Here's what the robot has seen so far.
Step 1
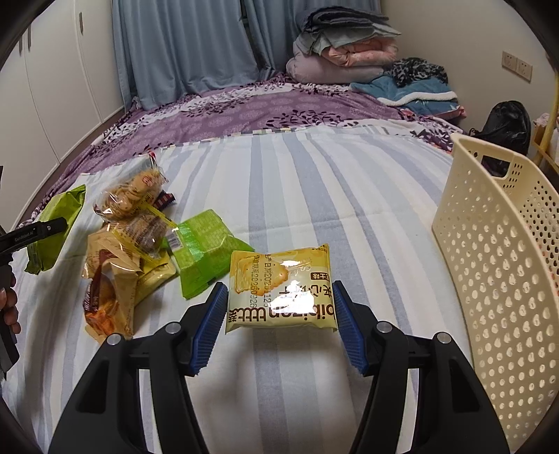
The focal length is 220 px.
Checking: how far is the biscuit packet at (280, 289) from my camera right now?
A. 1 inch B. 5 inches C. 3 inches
B
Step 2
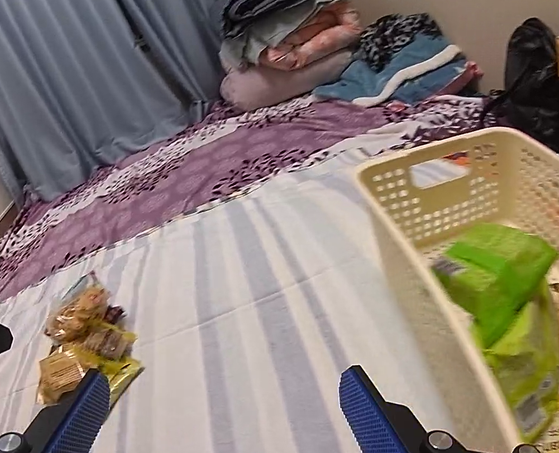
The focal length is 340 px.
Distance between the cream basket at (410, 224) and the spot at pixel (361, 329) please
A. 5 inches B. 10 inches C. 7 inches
A
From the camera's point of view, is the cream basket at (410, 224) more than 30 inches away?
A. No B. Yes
A
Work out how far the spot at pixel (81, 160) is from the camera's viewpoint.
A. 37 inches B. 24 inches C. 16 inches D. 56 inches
D
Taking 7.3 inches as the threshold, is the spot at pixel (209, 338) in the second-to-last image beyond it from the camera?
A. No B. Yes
A
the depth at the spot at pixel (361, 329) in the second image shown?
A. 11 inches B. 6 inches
A
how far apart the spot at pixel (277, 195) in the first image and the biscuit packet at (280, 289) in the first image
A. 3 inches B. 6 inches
B
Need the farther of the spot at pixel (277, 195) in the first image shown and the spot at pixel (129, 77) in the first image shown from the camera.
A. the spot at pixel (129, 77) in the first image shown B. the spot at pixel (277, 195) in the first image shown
A
